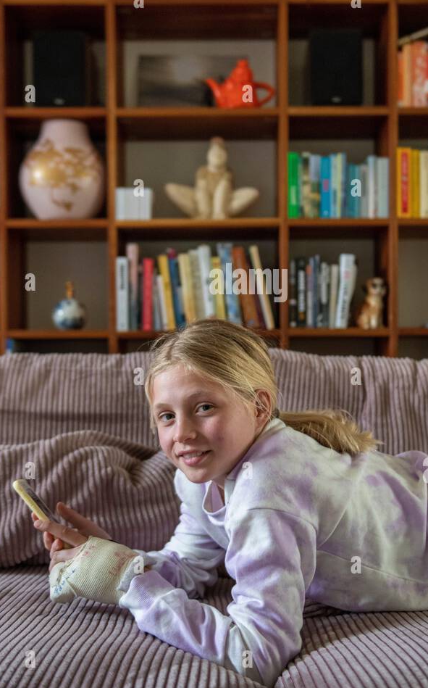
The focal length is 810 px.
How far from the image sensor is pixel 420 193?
8.77ft

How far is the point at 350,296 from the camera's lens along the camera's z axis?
106 inches

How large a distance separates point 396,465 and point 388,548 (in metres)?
0.14

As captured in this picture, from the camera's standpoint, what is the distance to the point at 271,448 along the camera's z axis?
1069 millimetres

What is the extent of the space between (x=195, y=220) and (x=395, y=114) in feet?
2.42

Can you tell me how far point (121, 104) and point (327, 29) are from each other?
0.77 meters

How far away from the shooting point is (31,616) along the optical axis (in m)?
1.12

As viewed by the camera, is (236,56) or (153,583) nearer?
(153,583)

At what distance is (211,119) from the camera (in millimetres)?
2706

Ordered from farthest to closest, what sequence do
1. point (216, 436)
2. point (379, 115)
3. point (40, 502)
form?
point (379, 115) > point (40, 502) > point (216, 436)

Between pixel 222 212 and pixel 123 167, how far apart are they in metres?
0.49

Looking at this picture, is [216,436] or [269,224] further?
[269,224]

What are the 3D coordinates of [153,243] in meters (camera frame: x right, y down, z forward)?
(-0.22, -0.37, 2.97)

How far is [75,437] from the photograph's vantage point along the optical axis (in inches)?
55.7

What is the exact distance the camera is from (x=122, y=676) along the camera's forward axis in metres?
0.92

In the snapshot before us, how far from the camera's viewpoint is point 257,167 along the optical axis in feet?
9.73

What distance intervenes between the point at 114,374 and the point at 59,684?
75 cm

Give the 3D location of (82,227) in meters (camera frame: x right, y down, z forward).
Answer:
(-0.44, -0.39, 2.71)

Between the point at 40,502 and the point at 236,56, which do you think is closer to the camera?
the point at 40,502

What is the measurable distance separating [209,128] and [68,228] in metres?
0.60

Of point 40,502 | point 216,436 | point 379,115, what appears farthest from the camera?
point 379,115

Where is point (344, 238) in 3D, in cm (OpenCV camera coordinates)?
(48, -38, 294)

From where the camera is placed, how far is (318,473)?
1.07m
